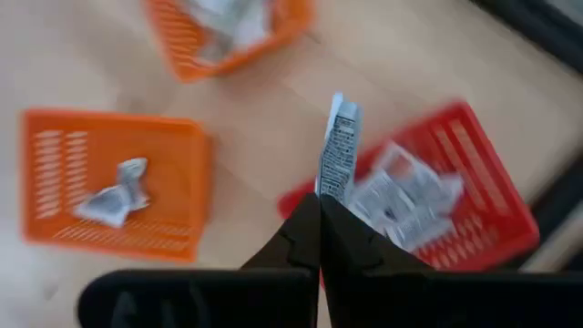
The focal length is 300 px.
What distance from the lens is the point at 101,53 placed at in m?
0.281

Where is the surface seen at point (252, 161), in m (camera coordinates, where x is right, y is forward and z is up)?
(-0.036, 0.280, 0.002)

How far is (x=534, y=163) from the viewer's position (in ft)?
0.827

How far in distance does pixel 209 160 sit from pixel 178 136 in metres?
0.041

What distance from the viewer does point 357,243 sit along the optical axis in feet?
0.223

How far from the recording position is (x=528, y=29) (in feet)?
0.776

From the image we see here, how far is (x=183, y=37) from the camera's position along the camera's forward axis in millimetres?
249

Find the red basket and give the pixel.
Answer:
(474, 119)

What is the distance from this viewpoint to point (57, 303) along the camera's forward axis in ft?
1.027

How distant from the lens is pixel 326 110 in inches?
10.58

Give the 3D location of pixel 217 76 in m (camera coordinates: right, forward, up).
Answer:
(-0.069, 0.276, 0.081)

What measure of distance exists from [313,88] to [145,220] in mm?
211

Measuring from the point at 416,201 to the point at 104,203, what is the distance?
0.293 metres

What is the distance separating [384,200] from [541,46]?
7.13 inches

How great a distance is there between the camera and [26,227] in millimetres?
245
